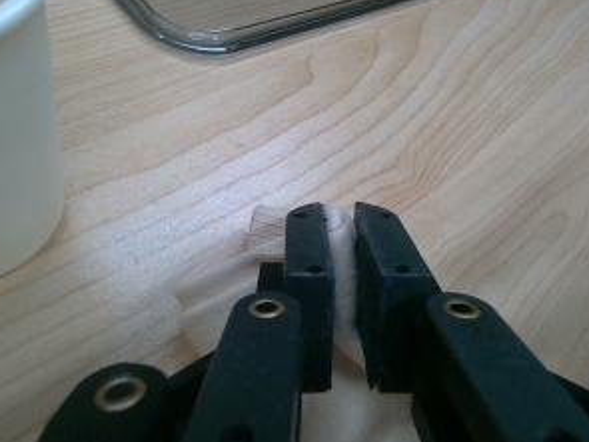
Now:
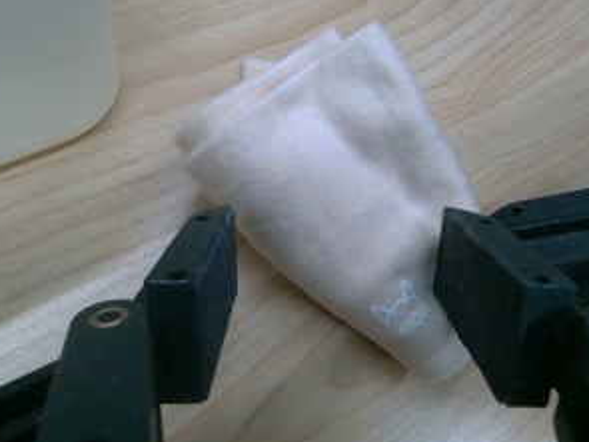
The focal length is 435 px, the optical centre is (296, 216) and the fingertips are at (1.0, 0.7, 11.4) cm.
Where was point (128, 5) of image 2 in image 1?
[65, 91]
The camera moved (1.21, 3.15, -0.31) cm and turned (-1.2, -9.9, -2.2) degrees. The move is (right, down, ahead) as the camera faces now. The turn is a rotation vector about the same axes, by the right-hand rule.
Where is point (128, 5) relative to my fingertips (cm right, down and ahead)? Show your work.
Same point in image 1: (65, 91)
Lens distortion: small
Corrected for the turn = (65, 91) rotated by (1.2, 9.9, 2.2) degrees = (158, 83)
Shift in y = 83 - 5 = 78 px
Pixels from centre = 83 - 216 = -133 px
Depth = (focal length · move down - pixels from centre · move ahead) / shift = (435 · 3.15 - (-133) · (-0.31)) / 78 = (1370.25 - 41.23) / 78 = 1329.02 / 78 = 17.0 cm
Right of the camera = (x - centre x) · depth / focal length = (128 - 296) · 17.0 / 435 = -6.6 cm
Down from the camera = (y - centre y) · depth / focal length = (5 - 216) · 17.0 / 435 = -8.2 cm
Offset = (right, down, depth) - fingertips = (-6.6, -8.2, 17.0) - (1.0, 0.7, 11.4) = (-7.6, -8.9, 5.6) cm
Would the fingertips close on that exact spot? no
